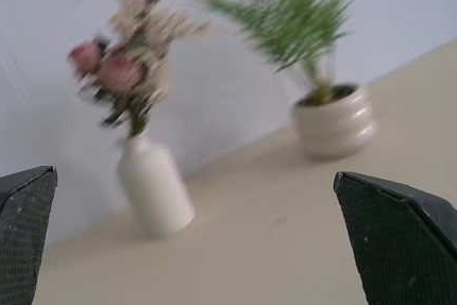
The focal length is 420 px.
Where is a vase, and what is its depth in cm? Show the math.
Location: (154, 188)
Endpoints: (134, 137), (173, 233)
Size in pixels = √((173 - 134)² + (233 - 137)²) = 104 px
Physical size ≈ 14.9 cm
Distance from the camera = focal length · physical size / size in pixels = 420 · 14.9 / 104 = 60.2 cm
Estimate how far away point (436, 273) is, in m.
0.067
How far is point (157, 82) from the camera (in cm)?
53.3
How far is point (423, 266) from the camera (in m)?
0.070
